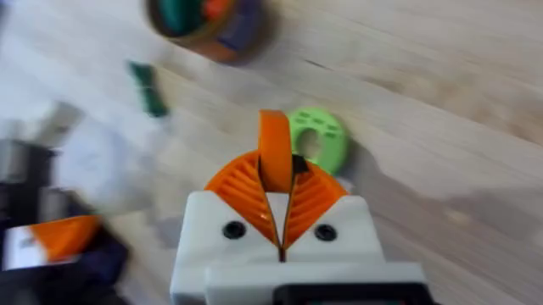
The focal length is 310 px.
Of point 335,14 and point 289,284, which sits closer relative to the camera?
point 289,284

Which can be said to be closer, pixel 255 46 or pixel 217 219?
pixel 217 219

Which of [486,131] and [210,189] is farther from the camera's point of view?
[486,131]

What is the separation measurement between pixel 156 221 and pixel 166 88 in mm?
210

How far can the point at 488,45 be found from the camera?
1.045ft

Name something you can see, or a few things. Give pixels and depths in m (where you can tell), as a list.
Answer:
- green ring disc [321,139]
- small dark-green vegetable [149,89]: 0.488 m

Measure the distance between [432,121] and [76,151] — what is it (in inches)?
23.36

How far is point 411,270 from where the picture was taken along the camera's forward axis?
0.368 ft

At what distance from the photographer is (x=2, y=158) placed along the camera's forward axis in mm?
327

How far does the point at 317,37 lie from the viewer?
0.398 metres

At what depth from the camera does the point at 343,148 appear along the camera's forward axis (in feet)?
1.145

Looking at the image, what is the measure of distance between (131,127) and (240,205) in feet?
1.403

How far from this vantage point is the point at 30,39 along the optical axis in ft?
2.221

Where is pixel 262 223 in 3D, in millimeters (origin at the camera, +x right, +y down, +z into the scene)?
(-6, 37, 152)

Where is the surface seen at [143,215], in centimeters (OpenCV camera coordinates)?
(-20.8, 10.7, 49.1)

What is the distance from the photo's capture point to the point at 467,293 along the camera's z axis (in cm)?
29.7

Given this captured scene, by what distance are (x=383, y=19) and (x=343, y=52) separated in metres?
0.058

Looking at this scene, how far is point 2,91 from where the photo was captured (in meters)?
0.709
